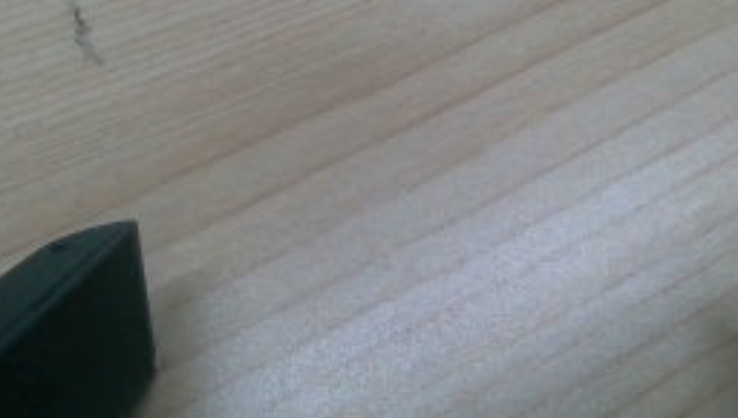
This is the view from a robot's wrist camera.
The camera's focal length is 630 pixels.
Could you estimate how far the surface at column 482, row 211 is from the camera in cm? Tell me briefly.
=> The surface at column 482, row 211 appears at a camera distance of 11.1 centimeters.
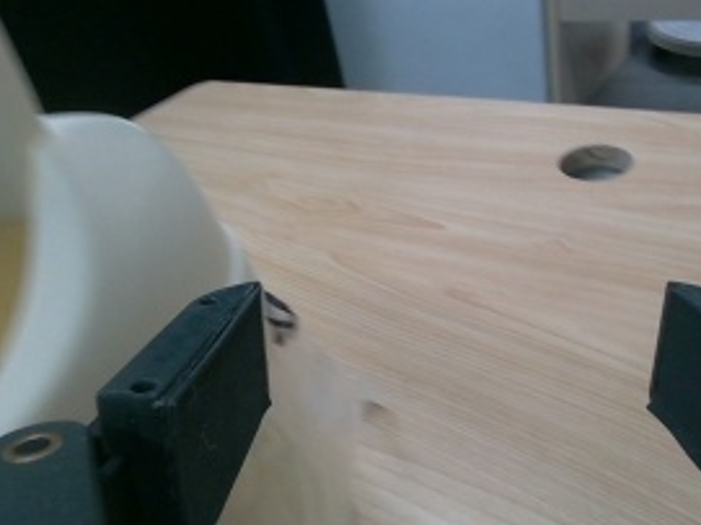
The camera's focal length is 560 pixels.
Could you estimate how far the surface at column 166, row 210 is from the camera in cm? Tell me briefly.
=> The surface at column 166, row 210 appears at a camera distance of 12.5 centimeters.
